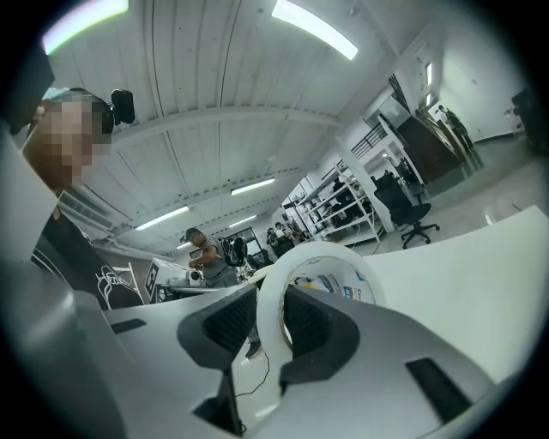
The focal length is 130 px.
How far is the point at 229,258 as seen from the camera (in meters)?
1.421

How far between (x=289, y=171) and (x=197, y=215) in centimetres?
298.0

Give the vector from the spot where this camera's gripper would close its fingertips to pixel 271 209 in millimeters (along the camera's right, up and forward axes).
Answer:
(-76, 432, 4823)

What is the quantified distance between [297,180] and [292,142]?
163.1 centimetres

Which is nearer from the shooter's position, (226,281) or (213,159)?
(226,281)

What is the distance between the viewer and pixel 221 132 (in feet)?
5.222

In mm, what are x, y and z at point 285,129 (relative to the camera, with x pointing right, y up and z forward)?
(217, 1685, 2137)

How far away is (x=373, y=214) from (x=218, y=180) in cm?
345.6

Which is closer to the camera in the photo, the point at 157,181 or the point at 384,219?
the point at 157,181

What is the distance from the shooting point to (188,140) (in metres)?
1.402

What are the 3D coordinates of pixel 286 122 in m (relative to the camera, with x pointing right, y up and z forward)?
(0.235, 1.723, 1.961)

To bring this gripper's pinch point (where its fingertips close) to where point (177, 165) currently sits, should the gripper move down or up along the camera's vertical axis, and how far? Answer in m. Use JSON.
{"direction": "up", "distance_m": 0.885}

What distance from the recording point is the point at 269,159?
273.9 centimetres

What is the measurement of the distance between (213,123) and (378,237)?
140.46 inches

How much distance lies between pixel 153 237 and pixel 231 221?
8.493 feet

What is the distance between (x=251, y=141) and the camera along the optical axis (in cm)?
204.0

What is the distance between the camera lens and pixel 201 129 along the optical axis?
4.477ft

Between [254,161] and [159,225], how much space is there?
285.5 centimetres

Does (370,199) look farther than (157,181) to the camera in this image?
Yes

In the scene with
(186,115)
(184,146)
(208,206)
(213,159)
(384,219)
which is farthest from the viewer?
(208,206)

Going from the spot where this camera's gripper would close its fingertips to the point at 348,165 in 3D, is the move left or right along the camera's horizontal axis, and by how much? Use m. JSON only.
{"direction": "right", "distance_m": 1.739}

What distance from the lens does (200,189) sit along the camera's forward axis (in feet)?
8.108

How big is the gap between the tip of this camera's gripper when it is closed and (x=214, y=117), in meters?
1.876

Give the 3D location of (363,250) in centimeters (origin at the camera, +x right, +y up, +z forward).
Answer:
(187.9, -65.7, 235.5)

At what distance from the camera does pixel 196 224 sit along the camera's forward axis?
379.7 centimetres

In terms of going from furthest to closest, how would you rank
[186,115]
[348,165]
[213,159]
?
1. [348,165]
2. [213,159]
3. [186,115]

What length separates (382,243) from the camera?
2.106m
